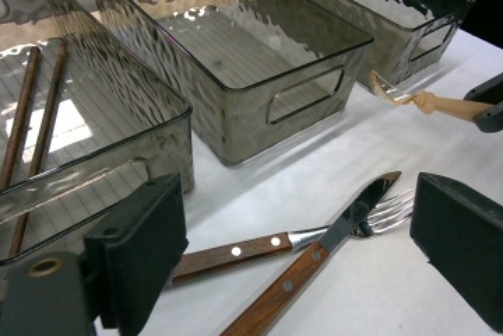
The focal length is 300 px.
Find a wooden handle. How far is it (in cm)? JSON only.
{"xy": [271, 307], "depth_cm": 17.4}
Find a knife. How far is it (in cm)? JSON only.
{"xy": [253, 321], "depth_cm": 16.8}
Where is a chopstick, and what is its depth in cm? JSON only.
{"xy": [23, 115], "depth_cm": 24.2}
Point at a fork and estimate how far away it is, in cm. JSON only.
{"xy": [201, 262], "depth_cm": 18.5}
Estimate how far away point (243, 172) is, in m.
0.245
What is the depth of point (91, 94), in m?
0.274
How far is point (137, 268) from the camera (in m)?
0.067
